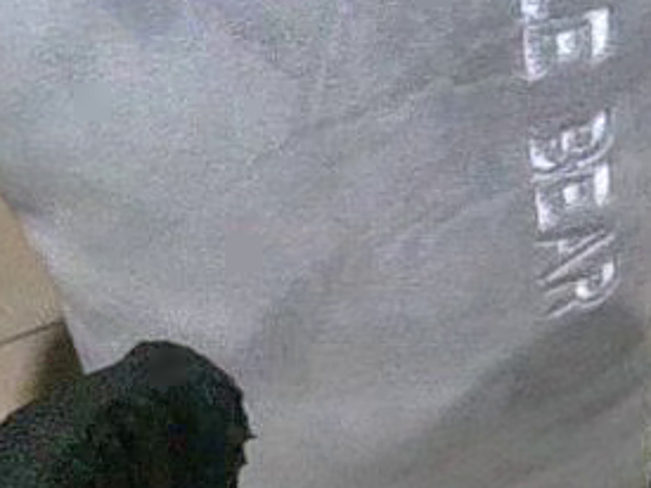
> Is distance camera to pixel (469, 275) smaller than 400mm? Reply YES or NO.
YES
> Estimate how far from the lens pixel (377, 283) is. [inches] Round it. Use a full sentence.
In camera coordinates, pixel (377, 283) has a depth of 10in.
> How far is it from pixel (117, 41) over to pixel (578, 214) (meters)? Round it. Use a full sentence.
Between pixel (117, 41) and pixel (578, 214), the distance is 0.12m.
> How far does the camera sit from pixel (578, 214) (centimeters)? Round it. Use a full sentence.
The estimated depth of pixel (578, 214) from the camera is 25cm.
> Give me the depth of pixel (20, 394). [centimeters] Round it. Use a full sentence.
Relative to the camera, pixel (20, 394) sits at a depth of 53cm.
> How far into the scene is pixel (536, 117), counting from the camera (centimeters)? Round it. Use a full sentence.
The z-distance from the camera to pixel (536, 117) is 23cm.
